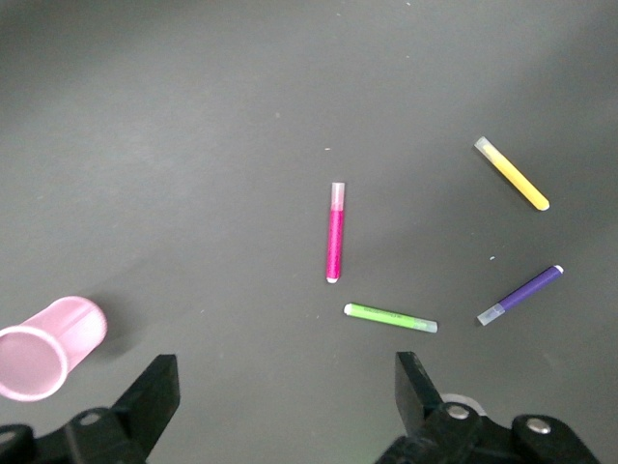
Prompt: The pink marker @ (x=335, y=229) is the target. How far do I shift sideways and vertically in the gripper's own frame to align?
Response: 0.040 meters right; 0.042 meters up

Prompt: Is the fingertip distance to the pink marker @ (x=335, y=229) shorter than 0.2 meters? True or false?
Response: false

